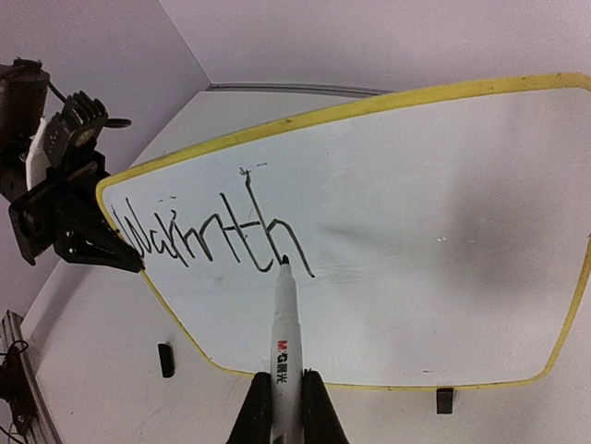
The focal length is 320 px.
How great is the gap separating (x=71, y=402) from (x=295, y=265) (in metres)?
0.443

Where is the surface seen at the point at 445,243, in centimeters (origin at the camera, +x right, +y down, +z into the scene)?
(7.5, 0.9, 14.0)

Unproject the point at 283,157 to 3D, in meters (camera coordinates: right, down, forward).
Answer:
(-0.003, -0.030, 0.143)

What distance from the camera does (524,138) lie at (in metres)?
0.101

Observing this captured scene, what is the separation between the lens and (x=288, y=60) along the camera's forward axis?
553mm

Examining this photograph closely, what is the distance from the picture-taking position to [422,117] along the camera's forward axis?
0.112 metres

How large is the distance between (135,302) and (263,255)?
31.7cm

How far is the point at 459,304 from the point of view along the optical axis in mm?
157

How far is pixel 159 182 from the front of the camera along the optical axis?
17.5 centimetres

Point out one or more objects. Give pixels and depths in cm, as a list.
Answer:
- white marker (284, 324): 10.0 cm

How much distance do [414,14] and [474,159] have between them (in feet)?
1.165

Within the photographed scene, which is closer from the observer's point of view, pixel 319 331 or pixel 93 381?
pixel 319 331

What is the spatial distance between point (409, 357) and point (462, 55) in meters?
0.389

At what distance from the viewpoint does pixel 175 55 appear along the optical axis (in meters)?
0.668

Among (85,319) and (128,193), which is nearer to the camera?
(128,193)

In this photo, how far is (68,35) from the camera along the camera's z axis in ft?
1.495

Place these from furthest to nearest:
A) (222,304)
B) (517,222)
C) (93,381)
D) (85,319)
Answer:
(85,319), (93,381), (222,304), (517,222)

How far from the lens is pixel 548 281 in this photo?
12.9 cm
